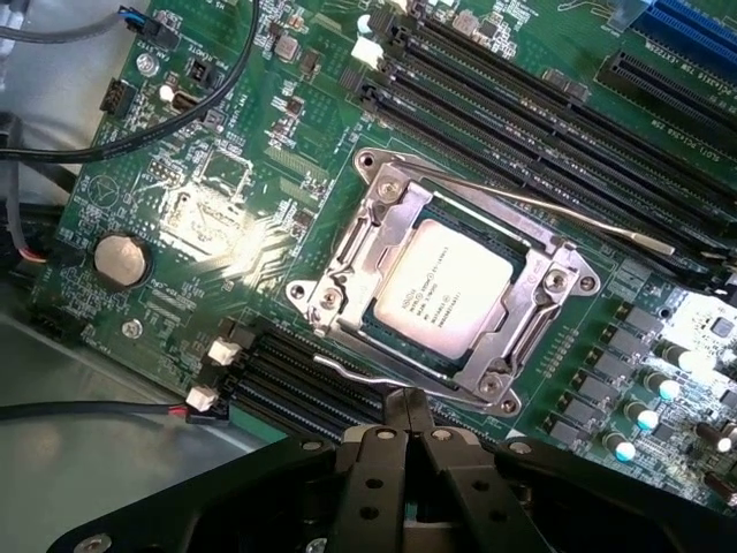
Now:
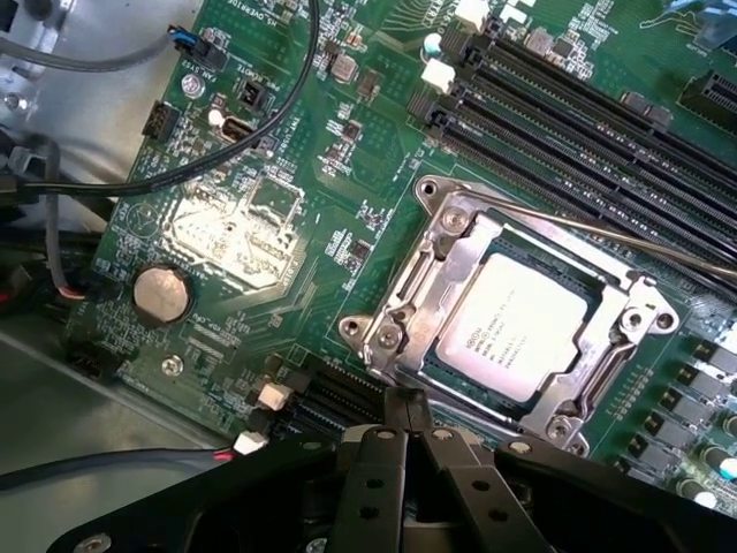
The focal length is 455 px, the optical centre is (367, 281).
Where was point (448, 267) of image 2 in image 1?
[383, 232]
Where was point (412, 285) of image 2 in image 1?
[351, 249]
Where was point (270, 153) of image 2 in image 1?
[220, 128]
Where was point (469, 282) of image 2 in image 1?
[403, 246]
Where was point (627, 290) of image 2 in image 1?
[551, 255]
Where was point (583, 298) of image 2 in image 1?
[509, 262]
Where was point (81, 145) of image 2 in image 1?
[46, 122]
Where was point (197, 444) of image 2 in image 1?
[154, 400]
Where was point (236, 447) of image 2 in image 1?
[188, 401]
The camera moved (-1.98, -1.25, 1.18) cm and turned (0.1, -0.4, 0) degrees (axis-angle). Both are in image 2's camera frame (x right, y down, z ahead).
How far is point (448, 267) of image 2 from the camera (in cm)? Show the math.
Match in image 1: (383, 232)
Lens distortion: small
With the camera's turn undone = (383, 232) rotated by (-0.1, 0.4, 0) degrees = (386, 233)
Shift in x = 386 - 448 = -62 px
Pixels from centre = 386 - 367 = 19 px
Depth = (focal length * move right - pixels from centre * move ahead) / shift = (455 * (-1.98) - 19 * 1.18) / (-62) = (-900.9 - 22.42) / (-62) = -923.32 / (-62) = 14.9 cm
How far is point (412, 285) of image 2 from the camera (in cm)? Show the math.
Match in image 1: (351, 249)
Lens distortion: small
With the camera's turn undone = (351, 249) rotated by (-0.1, 0.4, 0) degrees = (354, 250)
Shift in x = 354 - 412 = -58 px
Pixels from centre = 354 - 367 = -13 px
Depth = (focal length * move right - pixels from centre * move ahead) / shift = (455 * (-1.98) - (-13) * 1.18) / (-58) = (-900.9 - (-15.34)) / (-58) = -885.56 / (-58) = 15.3 cm
